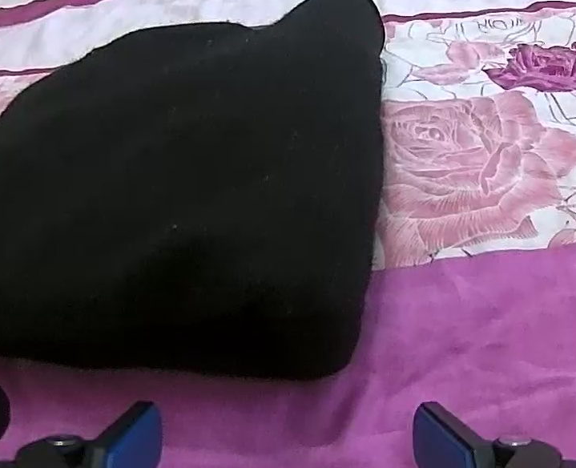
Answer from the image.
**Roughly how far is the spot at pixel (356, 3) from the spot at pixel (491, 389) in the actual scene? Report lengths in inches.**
About 8.8 inches.

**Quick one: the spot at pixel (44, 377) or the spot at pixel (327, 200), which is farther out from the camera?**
The spot at pixel (44, 377).

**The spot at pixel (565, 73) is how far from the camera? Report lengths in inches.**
About 12.9 inches.

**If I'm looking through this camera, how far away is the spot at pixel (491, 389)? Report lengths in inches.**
About 7.2 inches.

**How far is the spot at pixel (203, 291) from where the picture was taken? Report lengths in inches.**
About 6.9 inches.

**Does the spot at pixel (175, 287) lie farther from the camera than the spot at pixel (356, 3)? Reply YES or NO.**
NO.

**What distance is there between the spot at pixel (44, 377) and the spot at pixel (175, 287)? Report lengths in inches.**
About 3.4 inches.

